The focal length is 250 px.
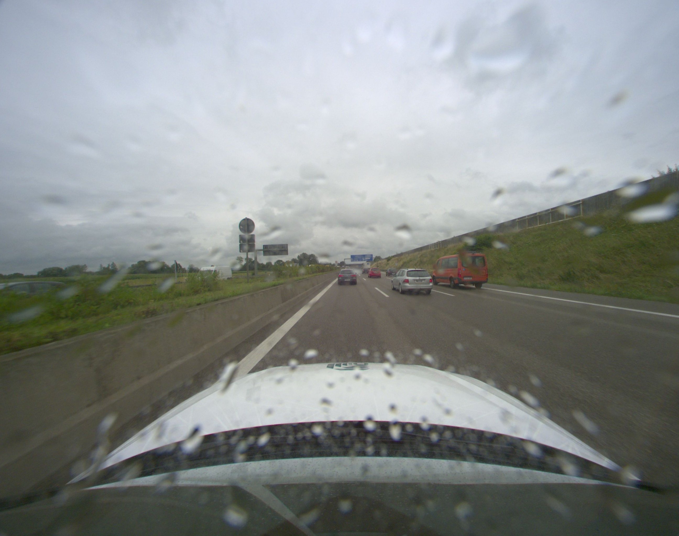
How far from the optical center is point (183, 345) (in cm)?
359

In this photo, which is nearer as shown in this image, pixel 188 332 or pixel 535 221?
pixel 188 332

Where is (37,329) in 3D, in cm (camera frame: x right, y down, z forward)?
(-335, 68, 278)

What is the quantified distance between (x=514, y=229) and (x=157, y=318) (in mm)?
45908

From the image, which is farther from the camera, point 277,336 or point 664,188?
point 664,188

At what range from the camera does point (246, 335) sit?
17.7ft

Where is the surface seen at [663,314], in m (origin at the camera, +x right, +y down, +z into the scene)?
(9.32, 1.40, 7.42)

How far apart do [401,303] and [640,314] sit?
23.3ft

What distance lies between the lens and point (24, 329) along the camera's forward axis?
294 centimetres

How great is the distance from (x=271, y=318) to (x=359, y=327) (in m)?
2.67

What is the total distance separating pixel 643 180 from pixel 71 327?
35.0m

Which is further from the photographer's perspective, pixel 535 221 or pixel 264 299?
pixel 535 221

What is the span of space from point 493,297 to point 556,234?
22087 millimetres

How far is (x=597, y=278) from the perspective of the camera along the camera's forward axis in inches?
673

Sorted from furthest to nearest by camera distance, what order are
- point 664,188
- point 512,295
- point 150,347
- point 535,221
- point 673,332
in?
1. point 535,221
2. point 664,188
3. point 512,295
4. point 673,332
5. point 150,347

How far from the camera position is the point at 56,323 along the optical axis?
3.04m

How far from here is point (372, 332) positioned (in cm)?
591

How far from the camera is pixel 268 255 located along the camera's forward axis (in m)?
68.0

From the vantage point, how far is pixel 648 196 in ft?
70.1

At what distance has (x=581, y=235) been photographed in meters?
23.6

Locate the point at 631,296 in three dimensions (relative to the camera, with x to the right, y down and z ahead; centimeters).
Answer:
(1317, 137, 1164)

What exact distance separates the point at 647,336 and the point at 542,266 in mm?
21261

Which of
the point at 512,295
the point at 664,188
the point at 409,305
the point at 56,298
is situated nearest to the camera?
the point at 56,298
